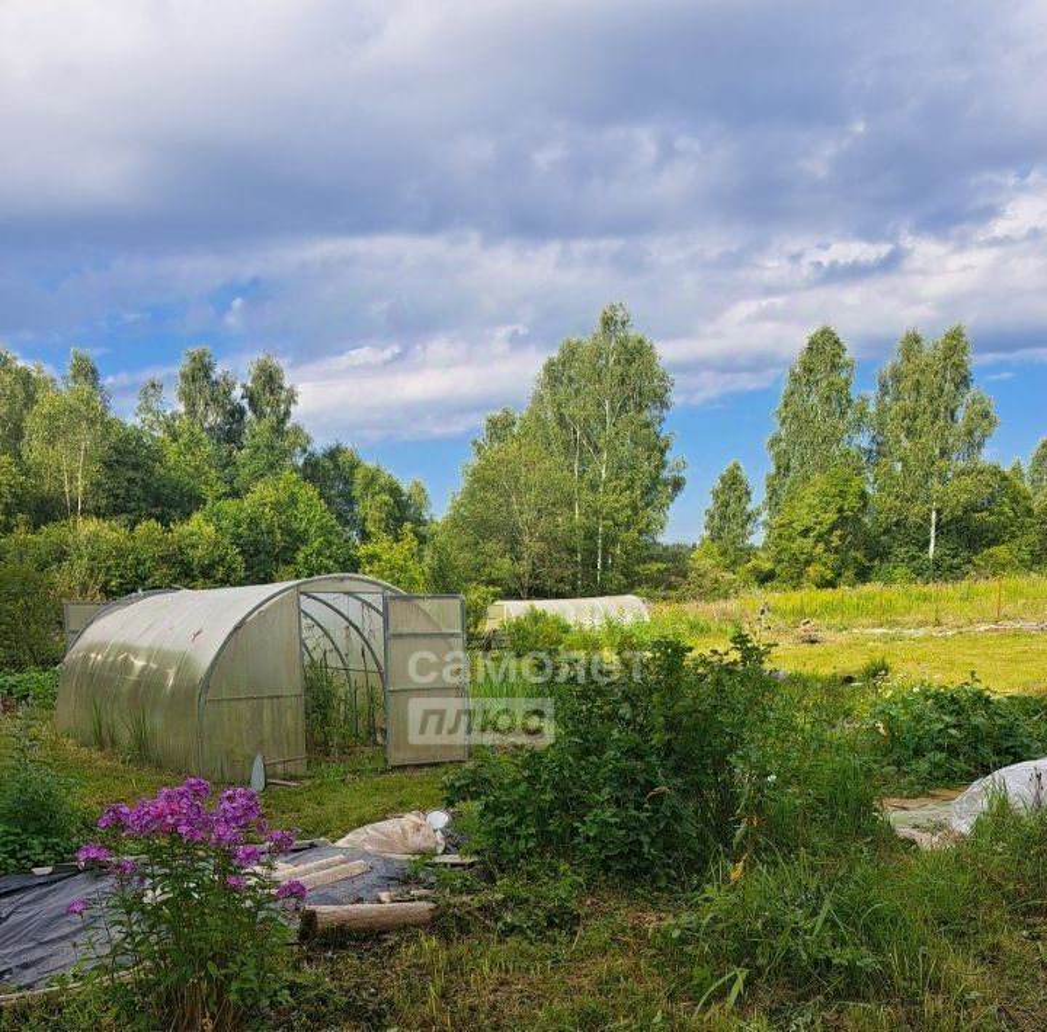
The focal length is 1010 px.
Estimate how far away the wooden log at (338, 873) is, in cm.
526.6
